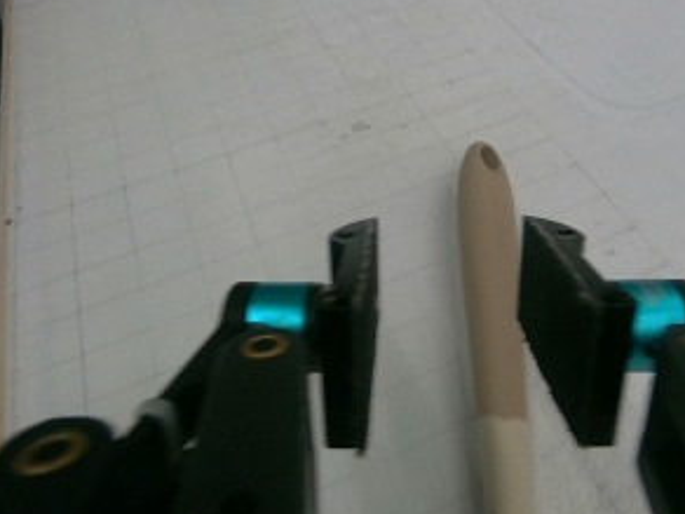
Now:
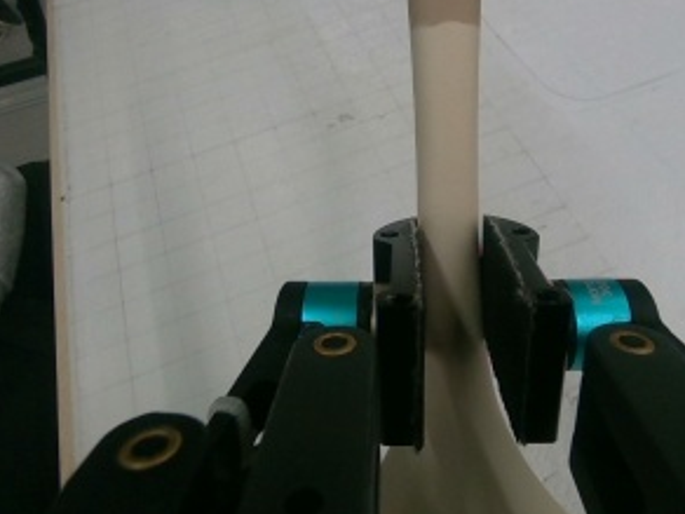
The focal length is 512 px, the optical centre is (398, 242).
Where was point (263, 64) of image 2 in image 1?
[260, 68]
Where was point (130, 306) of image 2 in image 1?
[91, 356]
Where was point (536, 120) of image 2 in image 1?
[583, 130]
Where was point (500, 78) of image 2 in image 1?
[536, 85]
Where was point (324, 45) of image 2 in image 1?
[331, 49]
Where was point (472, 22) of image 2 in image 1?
moved
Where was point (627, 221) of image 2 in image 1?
out of view
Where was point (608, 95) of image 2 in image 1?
[661, 103]
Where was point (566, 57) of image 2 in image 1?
[607, 64]
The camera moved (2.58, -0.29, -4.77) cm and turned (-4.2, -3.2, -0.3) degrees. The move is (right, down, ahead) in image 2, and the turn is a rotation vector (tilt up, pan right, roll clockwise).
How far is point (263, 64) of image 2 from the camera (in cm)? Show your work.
In image 1: (260, 68)
Lens distortion: small
With the camera's turn undone = (260, 68) rotated by (4.2, 3.2, 0.3) degrees = (288, 27)
Shift in y = 27 - 64 = -37 px
Pixels from centre = 27 - 242 = -215 px
Depth = (focal length * move down - pixels from centre * move ahead) / shift = (512 * (-0.29) - (-215) * (-4.77)) / (-37) = (-148.48 - 1025.55) / (-37) = -1174.03 / (-37) = 31.7 cm
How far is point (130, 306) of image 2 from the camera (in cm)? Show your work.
In image 1: (91, 356)
Lens distortion: small
With the camera's turn undone = (91, 356) rotated by (4.2, 3.2, 0.3) degrees = (132, 313)
Shift in y = 313 - 306 = 7 px, too small to triangulate
Depth ~ 23.8 cm
